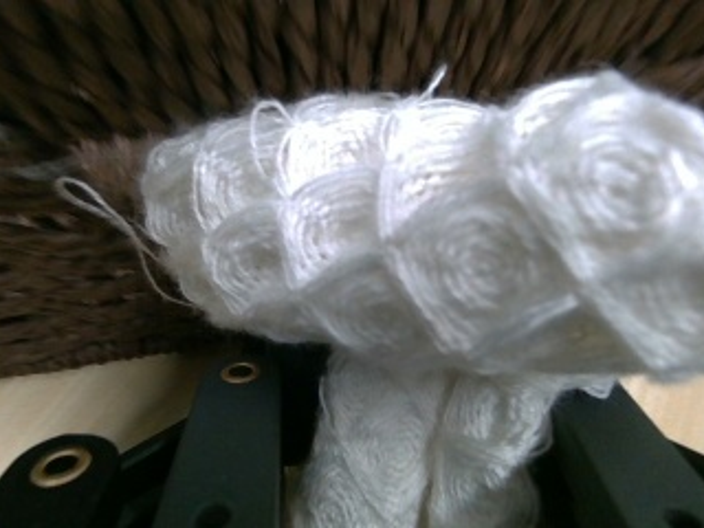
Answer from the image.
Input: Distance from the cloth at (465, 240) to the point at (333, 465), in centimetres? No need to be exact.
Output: 4 cm
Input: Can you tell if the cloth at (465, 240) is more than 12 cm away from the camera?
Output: No
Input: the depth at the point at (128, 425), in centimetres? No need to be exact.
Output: 13 cm
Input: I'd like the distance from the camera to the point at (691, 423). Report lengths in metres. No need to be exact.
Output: 0.16 m
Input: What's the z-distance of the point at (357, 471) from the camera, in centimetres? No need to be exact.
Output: 7 cm
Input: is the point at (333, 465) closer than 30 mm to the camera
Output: No
